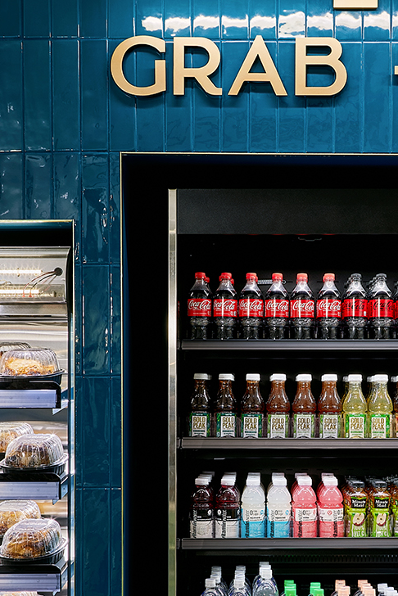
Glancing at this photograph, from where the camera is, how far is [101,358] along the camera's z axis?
2.73 meters

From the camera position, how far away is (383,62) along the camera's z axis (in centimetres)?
280

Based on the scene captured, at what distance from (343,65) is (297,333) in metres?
0.95

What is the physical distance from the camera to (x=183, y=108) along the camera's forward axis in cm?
283

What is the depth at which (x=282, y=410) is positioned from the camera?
2969 mm

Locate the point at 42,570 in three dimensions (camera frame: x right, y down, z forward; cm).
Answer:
(-55, 95, 269)

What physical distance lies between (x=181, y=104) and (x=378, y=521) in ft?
5.45

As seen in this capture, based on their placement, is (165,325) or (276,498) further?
(165,325)

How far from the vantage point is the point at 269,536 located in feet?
9.18

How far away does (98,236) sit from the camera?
279cm

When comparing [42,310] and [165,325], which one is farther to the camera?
[165,325]

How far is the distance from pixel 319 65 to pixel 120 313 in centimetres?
110

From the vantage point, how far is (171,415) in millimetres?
2714

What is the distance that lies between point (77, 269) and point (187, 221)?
0.42 metres

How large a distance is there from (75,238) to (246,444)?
0.94 meters

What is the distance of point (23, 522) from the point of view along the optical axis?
110 inches

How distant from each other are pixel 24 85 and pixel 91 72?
23 cm

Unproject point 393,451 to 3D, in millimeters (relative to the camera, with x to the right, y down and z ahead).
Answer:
(797, 628, 3080)

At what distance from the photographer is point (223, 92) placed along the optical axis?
111 inches

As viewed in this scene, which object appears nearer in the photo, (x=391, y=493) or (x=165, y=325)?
(x=391, y=493)

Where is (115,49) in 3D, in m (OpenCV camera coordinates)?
(-0.27, -0.83, 2.85)
